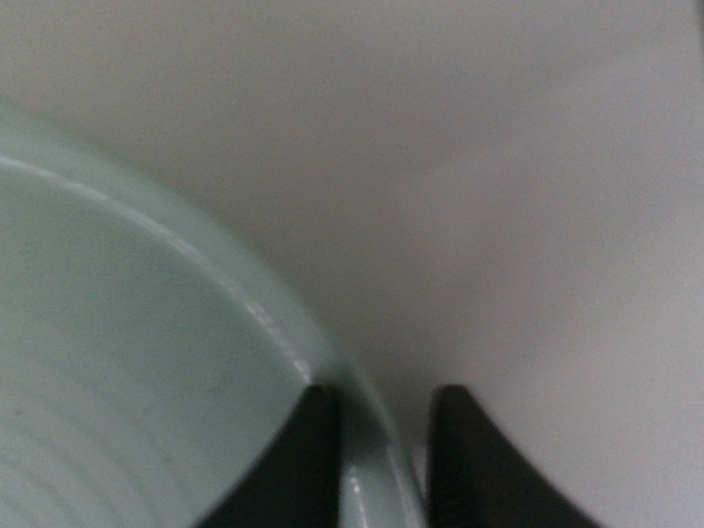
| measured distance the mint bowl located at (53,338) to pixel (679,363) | 12 cm. |
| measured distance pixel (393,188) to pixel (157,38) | 5 cm. |
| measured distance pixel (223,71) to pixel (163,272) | 4 cm. |
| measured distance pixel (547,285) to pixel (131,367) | 8 cm. |
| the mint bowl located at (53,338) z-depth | 12 cm. |
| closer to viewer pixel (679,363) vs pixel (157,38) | Pixel (157,38). |
